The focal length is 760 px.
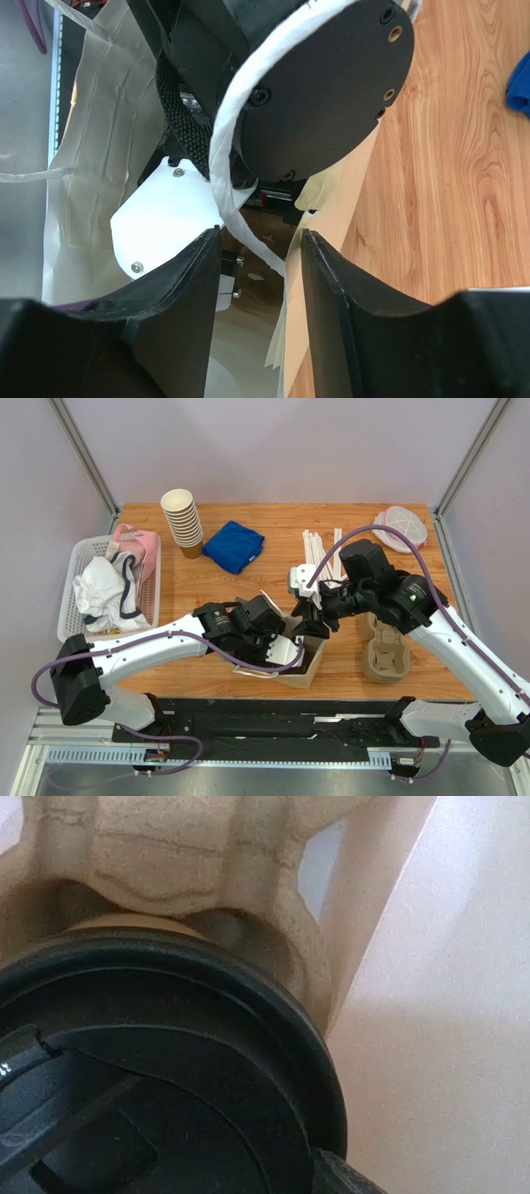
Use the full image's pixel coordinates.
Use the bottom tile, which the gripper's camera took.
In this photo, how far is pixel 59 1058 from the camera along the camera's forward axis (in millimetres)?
122

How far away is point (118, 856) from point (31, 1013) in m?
0.061

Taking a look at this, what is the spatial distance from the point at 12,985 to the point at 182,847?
62mm

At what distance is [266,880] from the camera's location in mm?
184

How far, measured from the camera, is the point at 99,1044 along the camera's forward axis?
122 mm

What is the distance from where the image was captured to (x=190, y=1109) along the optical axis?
0.128 m

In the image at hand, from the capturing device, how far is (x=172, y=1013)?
126mm

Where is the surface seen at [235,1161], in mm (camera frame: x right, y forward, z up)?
(-5, 133, -29)

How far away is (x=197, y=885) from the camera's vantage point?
18.2cm

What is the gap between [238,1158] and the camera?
13.2 centimetres

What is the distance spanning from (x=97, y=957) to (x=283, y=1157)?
0.048 meters

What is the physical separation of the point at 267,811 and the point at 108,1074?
0.081 metres

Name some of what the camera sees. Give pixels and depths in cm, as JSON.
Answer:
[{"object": "takeout coffee", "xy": [126, 1140], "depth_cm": 12.9}]

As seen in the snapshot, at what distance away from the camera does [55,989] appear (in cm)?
13.1

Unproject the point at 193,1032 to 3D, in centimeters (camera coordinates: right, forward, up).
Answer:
(-1.2, 12.4, -0.6)
